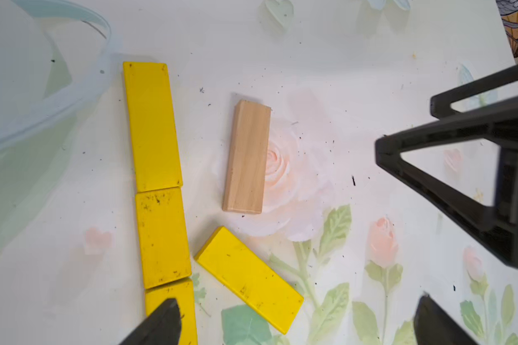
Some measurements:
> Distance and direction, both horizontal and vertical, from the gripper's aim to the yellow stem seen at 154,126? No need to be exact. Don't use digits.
left by eleven centimetres, up by one centimetre
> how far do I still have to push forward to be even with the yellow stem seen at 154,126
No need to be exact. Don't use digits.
thirteen centimetres
